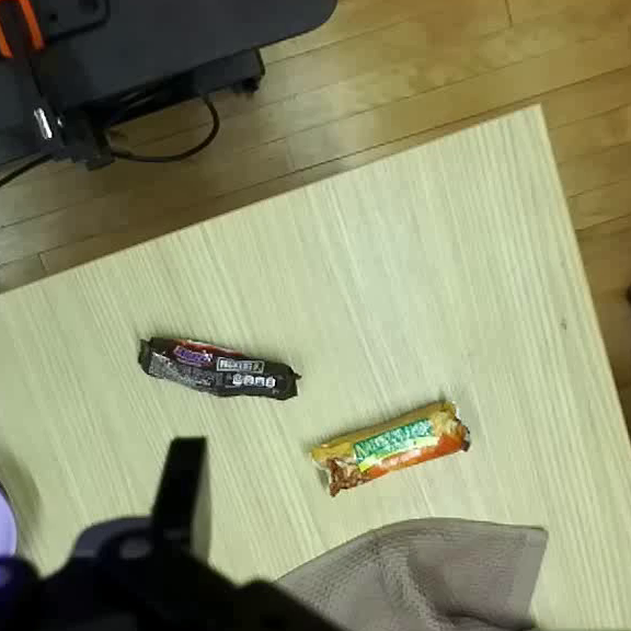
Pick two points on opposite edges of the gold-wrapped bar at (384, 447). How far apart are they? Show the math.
True span ≈ 12.3 cm
Edge pixels: (320, 470), (462, 421)
Span in pixels = √((462 - 320)² + (470 - 421)²) = 150 px
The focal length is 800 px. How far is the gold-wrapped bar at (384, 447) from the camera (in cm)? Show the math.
Distance = focal length · true span / span in pixels = 800 · 12.3 / 150 = 65.6 cm
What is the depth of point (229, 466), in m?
0.67
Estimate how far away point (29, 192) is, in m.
1.34
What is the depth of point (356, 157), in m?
1.35
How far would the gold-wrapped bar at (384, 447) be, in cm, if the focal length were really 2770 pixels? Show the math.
Distance = focal length · true span / span in pixels = 2770 · 12.3 / 150 = 227.1 cm
